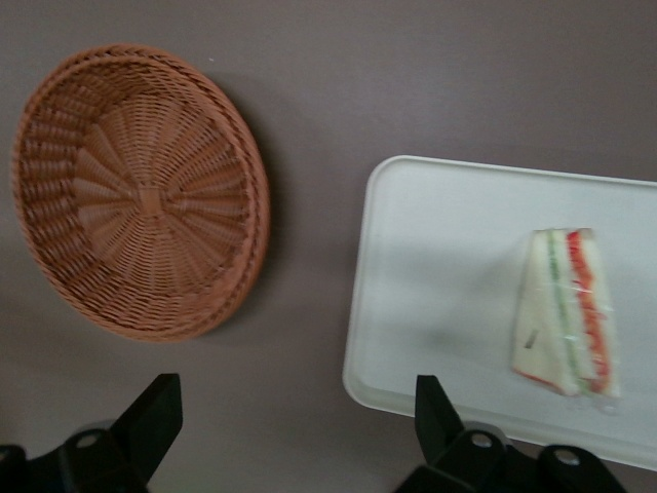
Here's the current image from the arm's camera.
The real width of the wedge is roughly 8.6 centimetres.
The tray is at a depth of 39.4 centimetres.
